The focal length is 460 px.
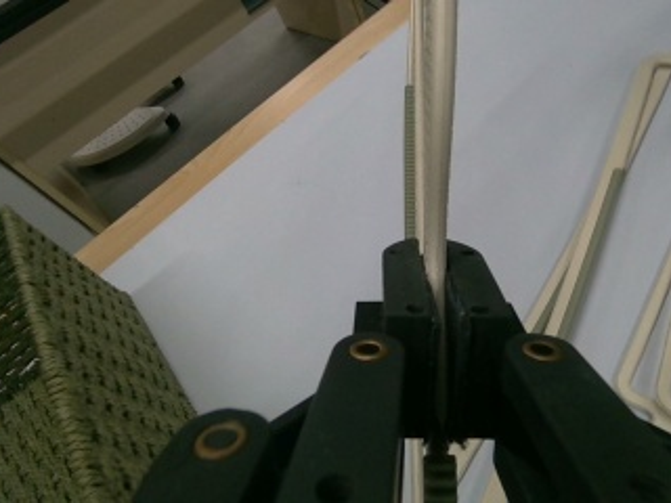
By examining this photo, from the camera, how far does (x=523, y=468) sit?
67 millimetres

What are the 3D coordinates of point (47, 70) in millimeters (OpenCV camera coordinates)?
(-742, -470, 1250)

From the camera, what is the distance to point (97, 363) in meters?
0.252

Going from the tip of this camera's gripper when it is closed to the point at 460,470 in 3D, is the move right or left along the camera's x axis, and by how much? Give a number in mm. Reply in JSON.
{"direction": "right", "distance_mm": 44}

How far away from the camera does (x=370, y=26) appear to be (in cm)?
58.5

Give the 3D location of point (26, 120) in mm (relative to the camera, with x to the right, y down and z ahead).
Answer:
(-805, -344, 1270)

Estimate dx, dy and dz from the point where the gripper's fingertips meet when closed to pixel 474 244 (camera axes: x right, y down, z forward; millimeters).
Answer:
(77, -13, 199)

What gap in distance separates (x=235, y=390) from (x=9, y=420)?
19.4 centimetres

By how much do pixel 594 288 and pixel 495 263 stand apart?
0.062 metres

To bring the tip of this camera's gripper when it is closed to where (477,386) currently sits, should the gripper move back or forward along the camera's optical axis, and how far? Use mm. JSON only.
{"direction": "back", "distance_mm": 33}

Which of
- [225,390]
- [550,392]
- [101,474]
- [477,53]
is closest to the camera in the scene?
[550,392]

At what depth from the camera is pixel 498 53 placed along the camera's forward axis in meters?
0.428

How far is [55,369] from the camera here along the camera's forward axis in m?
0.214

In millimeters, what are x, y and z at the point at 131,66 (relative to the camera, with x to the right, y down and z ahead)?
(-579, -530, 1354)

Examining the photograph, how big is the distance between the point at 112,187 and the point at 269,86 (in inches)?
27.92

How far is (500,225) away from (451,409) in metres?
0.253

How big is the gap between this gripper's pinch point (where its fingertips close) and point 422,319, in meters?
0.034

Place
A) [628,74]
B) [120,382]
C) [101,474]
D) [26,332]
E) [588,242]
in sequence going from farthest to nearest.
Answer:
[26,332] → [628,74] → [588,242] → [120,382] → [101,474]

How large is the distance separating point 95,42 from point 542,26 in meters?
1.242

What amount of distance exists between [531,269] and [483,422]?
22.7cm

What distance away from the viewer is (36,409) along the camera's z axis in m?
0.369

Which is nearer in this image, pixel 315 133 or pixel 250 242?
pixel 250 242

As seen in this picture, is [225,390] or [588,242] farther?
[225,390]

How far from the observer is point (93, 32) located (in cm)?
126.6

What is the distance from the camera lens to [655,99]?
323mm

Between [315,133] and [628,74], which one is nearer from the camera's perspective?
[628,74]

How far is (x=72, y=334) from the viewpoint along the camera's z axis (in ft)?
0.837
